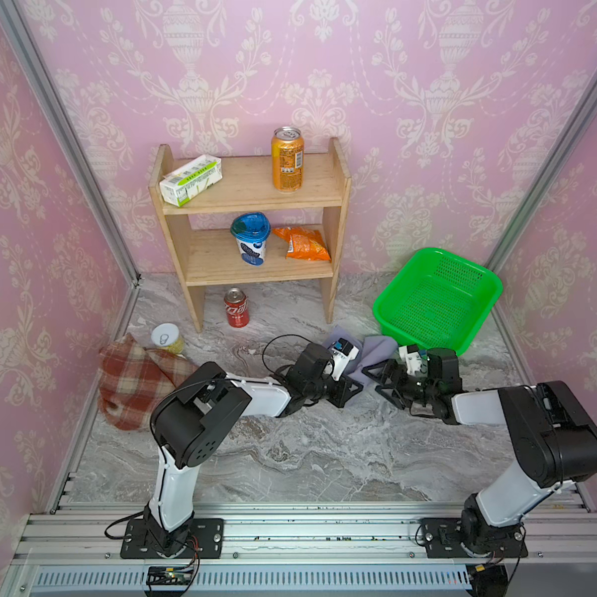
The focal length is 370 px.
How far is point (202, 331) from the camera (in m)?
1.092
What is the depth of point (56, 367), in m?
0.879
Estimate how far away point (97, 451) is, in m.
0.875
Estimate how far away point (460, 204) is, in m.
1.055
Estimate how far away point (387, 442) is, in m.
0.881
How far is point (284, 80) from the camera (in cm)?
81.2
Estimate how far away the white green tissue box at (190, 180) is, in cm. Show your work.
Opposite edges: (160, 198), (221, 162)
Physical size ~ 15.4 cm
Size in the image = sqrt((221 - 160)**2 + (198 - 162)**2) = 71 px
Distance = focal length * physical size / size in the image = 370 * 15.4 / 71 = 80.3 cm
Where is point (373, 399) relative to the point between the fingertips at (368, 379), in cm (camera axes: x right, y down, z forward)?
1.5, 5.3, 1.0
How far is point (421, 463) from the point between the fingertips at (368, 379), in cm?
22.4
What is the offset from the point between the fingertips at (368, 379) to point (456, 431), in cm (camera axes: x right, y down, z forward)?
20.3, 11.8, -4.4
